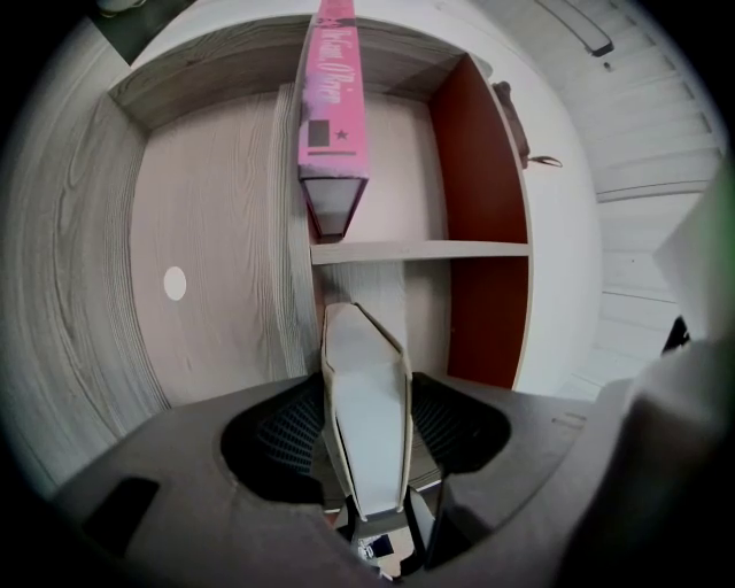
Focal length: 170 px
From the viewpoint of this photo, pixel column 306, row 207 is 88 mm away.
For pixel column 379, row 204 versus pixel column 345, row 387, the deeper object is pixel column 379, row 204.
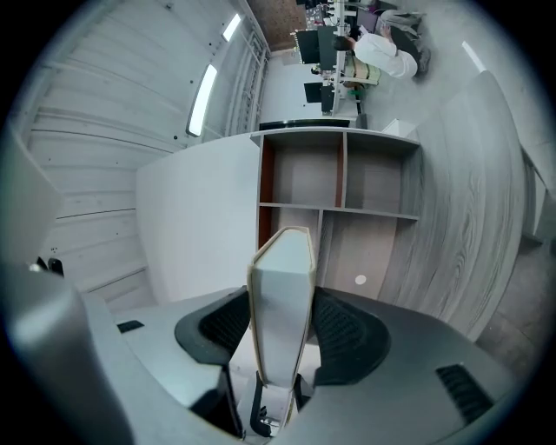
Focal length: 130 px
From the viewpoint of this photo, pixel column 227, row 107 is 2030 mm away.
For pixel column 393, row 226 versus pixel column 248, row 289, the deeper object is pixel column 393, row 226.
